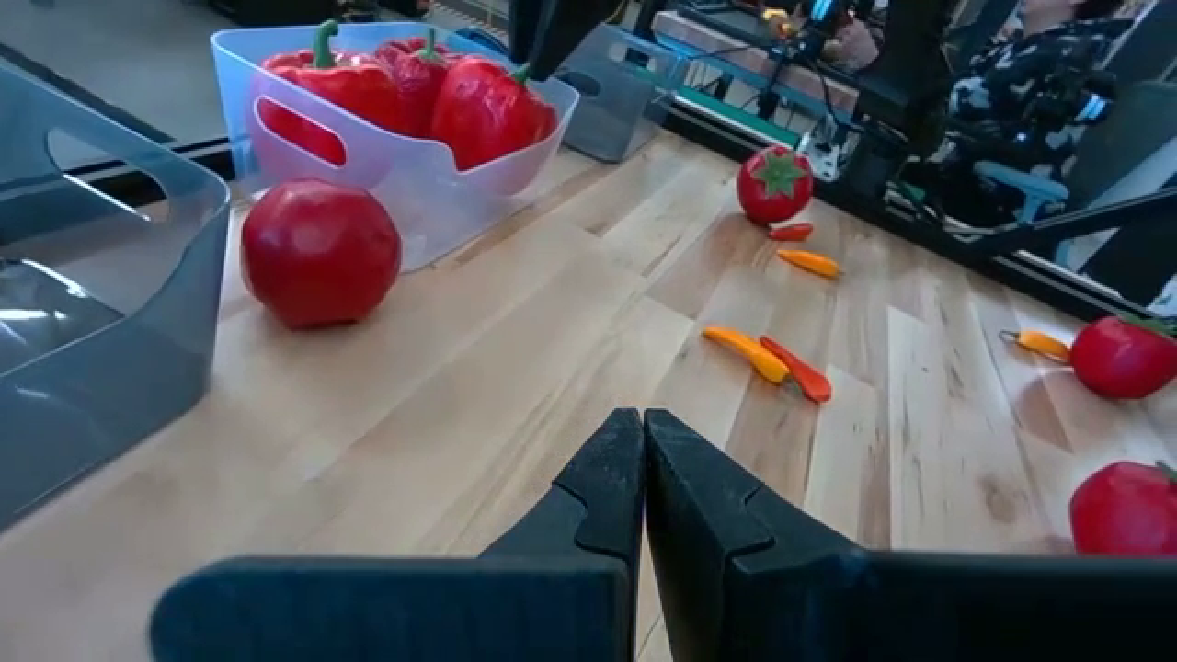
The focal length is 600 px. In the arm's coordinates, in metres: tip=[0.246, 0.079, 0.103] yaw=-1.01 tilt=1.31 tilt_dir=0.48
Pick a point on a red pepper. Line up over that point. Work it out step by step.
Red pepper: pixel (491, 116)
Going straight down, the gripper lands: below the image
Error right in the image ≈ -0.063 m
Error up in the image ≈ 0.289 m
Image right, in the arm's axes = (cos(yaw), sin(yaw)) = (cos(-1.01), sin(-1.01)) = (0.532, -0.847)
Image up, in the arm's axes = (-sin(yaw), cos(yaw)) = (0.847, 0.532)
Move = error right × image right + error up × image up = -0.063 × (0.532, -0.847) + 0.289 × (0.847, 0.532) = (0.211, 0.207) m
Target = tip + move = (0.246, 0.079) + (0.211, 0.207) = (0.457, 0.286) m
Distance to move = √(0.211² + 0.207²) = 0.296 m
Already lined up (within 0.02 m)? 0.296 ≥ 0.02, so no
